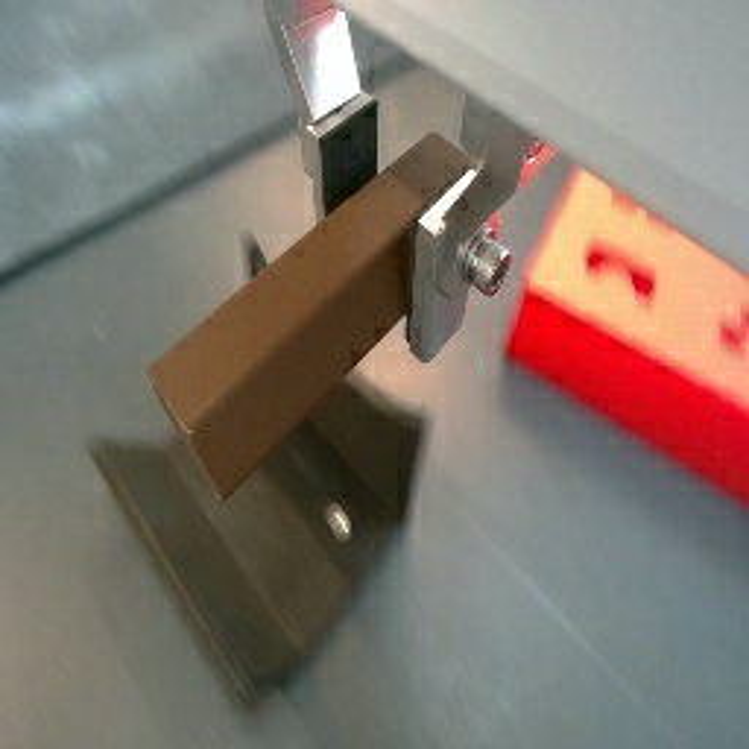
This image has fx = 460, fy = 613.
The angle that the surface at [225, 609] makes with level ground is 51°.
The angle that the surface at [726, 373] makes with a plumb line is 90°.
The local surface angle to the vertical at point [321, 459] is 89°.
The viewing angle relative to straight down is 40°.
